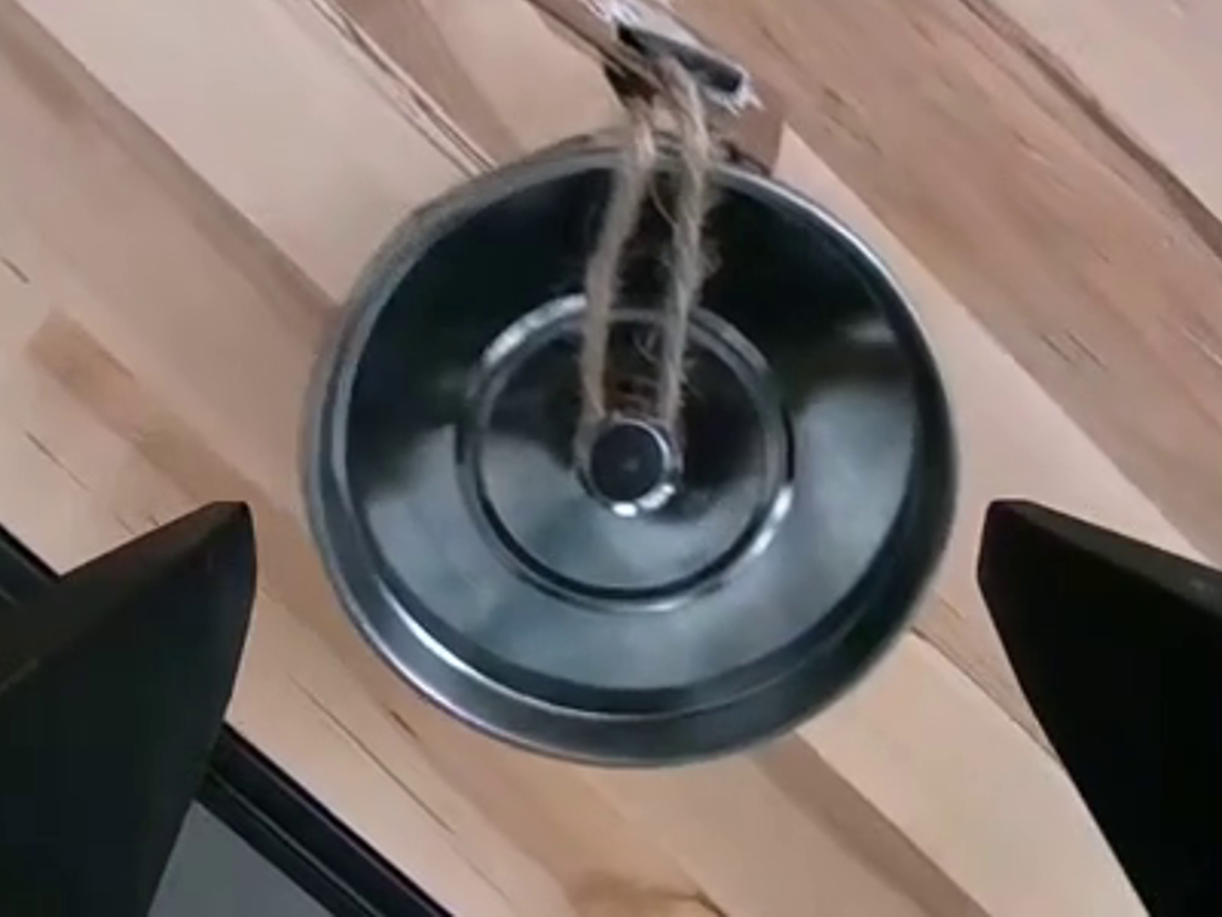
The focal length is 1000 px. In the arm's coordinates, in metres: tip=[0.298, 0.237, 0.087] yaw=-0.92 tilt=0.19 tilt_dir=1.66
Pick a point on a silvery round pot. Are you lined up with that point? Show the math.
Silvery round pot: at (633, 456)
Spot straight below the gripper: (648, 507)
Offset right in the picture ≈ -0.002 m
Offset up in the picture ≈ 0.006 m
Picture right, in the arm's axes = (cos(yaw), sin(yaw)) = (cos(-0.92), sin(-0.92)) = (0.606, -0.796)
Picture up, in the arm's axes = (-sin(yaw), cos(yaw)) = (0.796, 0.606)
Move = offset right · picture right + offset up · picture up = -0.002 · (0.606, -0.796) + 0.006 · (0.796, 0.606) = (0.004, 0.005) m
New position = tip + move = (0.298, 0.237) + (0.004, 0.005) = (0.302, 0.242) m
Distance to move = √(0.004² + 0.005²) = 0.006 m
Lined up (within 0.02 m)? 0.006 < 0.02, so yes
